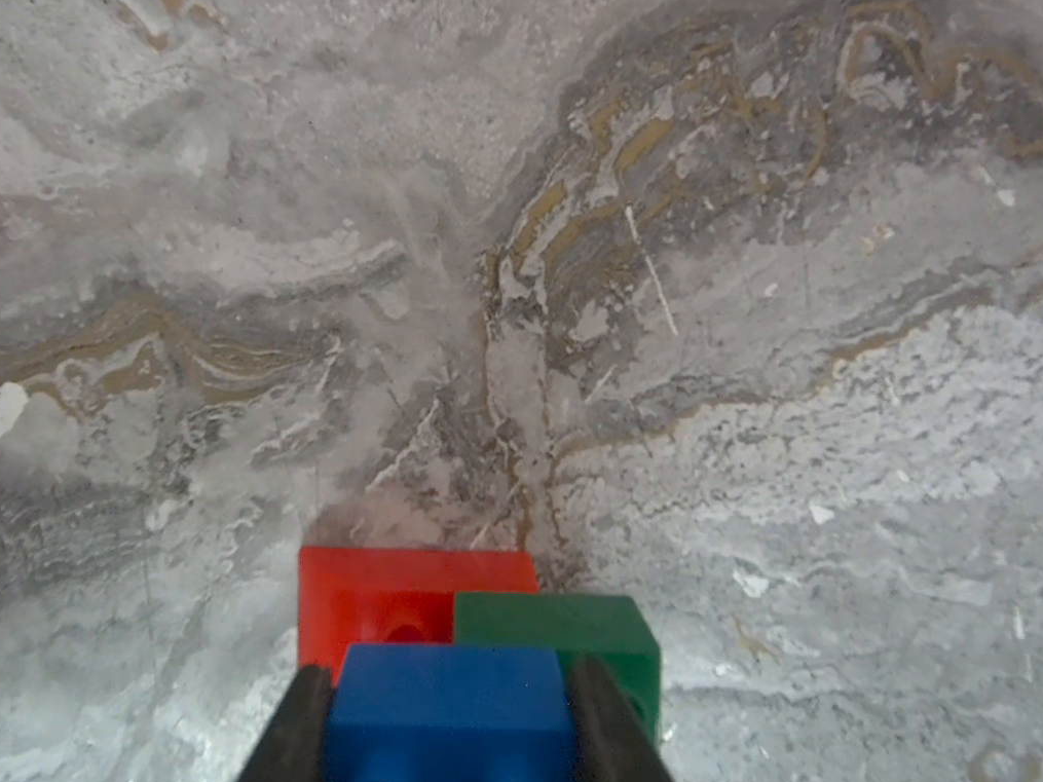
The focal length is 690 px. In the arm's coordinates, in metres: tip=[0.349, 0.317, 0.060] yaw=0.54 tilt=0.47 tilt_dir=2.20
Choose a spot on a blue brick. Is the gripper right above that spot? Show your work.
Blue brick: at (447, 737)
Where the gripper would land: (460, 702)
Gap right in the picture ~ -0.001 m
Gap up in the picture ~ 0.006 m (as if seen from straight overhead; perspective puts the point's pixel below the landing spot)
Picture right, in the arm's axes = (cos(yaw), sin(yaw)) = (cos(0.54), sin(0.54)) = (0.858, 0.514)
Picture up, in the arm's axes = (-sin(yaw), cos(yaw)) = (-0.514, 0.858)
Move = gap right * picture right + gap up * picture up = -0.001 * (0.858, 0.514) + 0.006 * (-0.514, 0.858) = (-0.004, 0.005) m
New position = tip + move = (0.349, 0.317) + (-0.004, 0.005) = (0.345, 0.322) m
Length of the move = sqrt((-0.004)**2 + 0.005**2) = 0.006 m
Lined up (within 0.02 m)? 0.006 < 0.02, so yes
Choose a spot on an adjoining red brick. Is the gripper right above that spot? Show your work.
Adjoining red brick: at (392, 589)
Where the gripper would land: (460, 702)
Gap right in the picture ~ -0.014 m
Gap up in the picture ~ 0.002 m
Picture right, in the arm's axes = (cos(yaw), sin(yaw)) = (cos(0.54), sin(0.54)) = (0.858, 0.514)
Picture up, in the arm's axes = (-sin(yaw), cos(yaw)) = (-0.514, 0.858)
Move = gap right * picture right + gap up * picture up = -0.014 * (0.858, 0.514) + 0.002 * (-0.514, 0.858) = (-0.013, -0.005) m
New position = tip + move = (0.349, 0.317) + (-0.013, -0.005) = (0.336, 0.312) m
Length of the move = sqrt((-0.013)**2 + (-0.005)**2) = 0.014 m
Lined up (within 0.02 m)? 0.014 < 0.02, so yes
